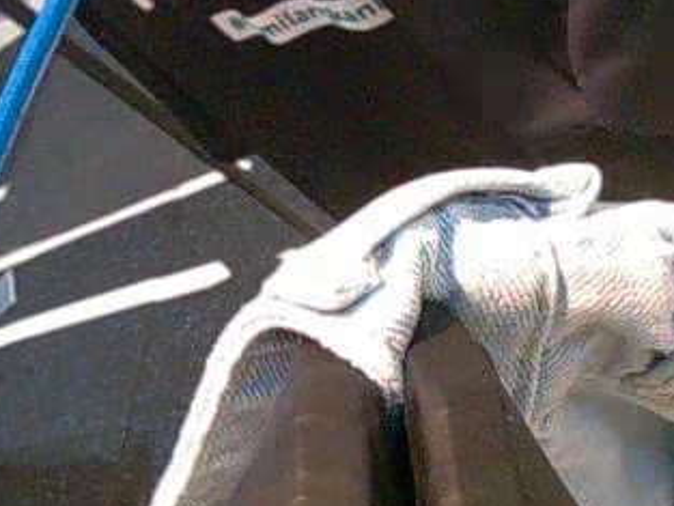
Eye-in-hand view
what depth is the spot at pixel (255, 349) at
a: 15.5 cm b: 25.3 cm c: 5.7 cm d: 9.4 cm
d: 9.4 cm

Which object, the spot at pixel (194, 35) or the spot at pixel (507, 268), has more distance to the camera?
a: the spot at pixel (507, 268) b: the spot at pixel (194, 35)
b: the spot at pixel (194, 35)

The jeans at (567, 289) and the spot at pixel (440, 22): which one is nearer to the camera?
a: the spot at pixel (440, 22) b: the jeans at (567, 289)
b: the jeans at (567, 289)

Tell me whether the spot at pixel (444, 427) is closer to the camera than the spot at pixel (509, 59).
a: No b: Yes
b: Yes

I want to know how far the spot at pixel (530, 341) is from the camera.
a: 5.3 cm b: 10.8 cm
b: 10.8 cm

